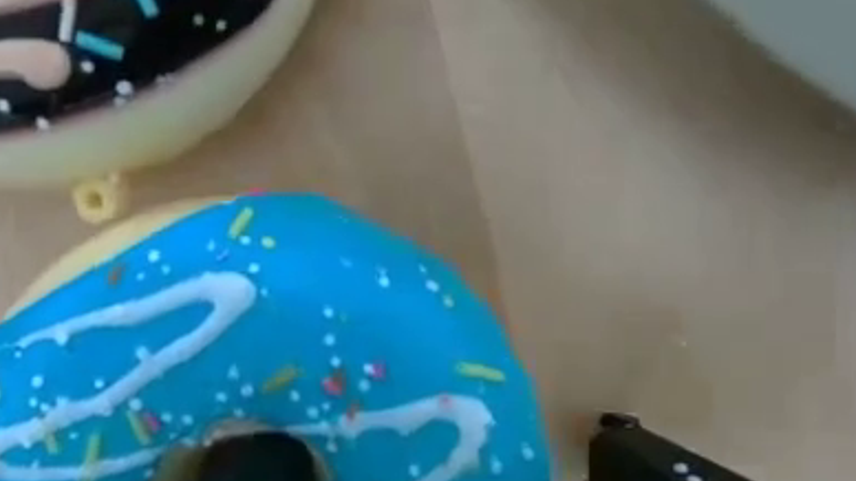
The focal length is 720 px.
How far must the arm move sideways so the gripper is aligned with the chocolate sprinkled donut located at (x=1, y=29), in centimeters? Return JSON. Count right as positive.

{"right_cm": -5.5}

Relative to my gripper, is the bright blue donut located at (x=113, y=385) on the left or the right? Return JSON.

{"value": "left"}

